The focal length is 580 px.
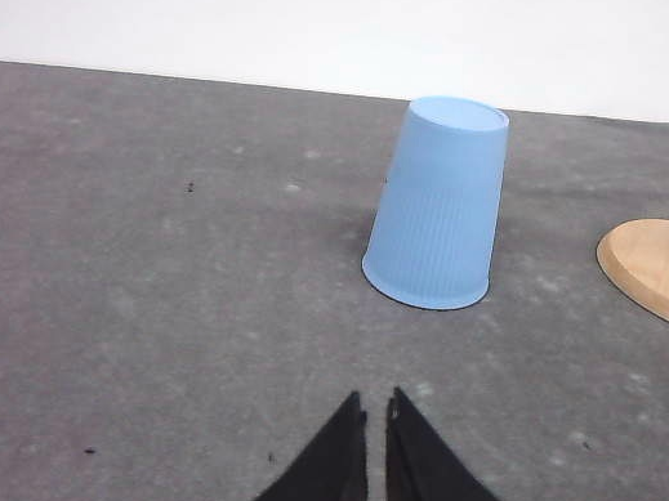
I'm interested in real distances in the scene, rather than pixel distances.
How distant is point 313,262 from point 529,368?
0.153 meters

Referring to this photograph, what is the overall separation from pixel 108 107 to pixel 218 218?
0.798 feet

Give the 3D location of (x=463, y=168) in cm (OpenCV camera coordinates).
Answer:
(7.0, -4.5, 31.6)

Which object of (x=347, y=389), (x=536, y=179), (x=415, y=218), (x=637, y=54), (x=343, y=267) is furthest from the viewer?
(x=637, y=54)

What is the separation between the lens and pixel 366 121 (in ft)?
2.111

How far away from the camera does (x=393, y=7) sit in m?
0.674

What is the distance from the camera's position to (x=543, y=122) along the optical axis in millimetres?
704

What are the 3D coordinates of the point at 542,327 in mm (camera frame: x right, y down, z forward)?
(127, 47, 349)

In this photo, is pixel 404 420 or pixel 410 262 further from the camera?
pixel 410 262

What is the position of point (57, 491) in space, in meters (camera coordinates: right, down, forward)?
(-0.106, 0.093, 0.231)

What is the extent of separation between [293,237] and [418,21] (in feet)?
1.285

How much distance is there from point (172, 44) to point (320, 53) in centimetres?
16.5

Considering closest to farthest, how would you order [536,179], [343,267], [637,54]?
[343,267] → [536,179] → [637,54]

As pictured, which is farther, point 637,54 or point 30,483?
point 637,54

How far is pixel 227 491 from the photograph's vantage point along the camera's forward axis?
0.773 ft

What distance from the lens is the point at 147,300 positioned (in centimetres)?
33.7

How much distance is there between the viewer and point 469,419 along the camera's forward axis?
0.279 m

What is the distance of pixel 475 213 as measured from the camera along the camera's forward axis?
331 millimetres

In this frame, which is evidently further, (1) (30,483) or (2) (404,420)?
(1) (30,483)

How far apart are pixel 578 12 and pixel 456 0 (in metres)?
0.149

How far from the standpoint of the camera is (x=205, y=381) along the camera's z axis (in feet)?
0.941

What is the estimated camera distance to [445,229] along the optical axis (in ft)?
1.092

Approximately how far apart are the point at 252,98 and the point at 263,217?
0.909 feet
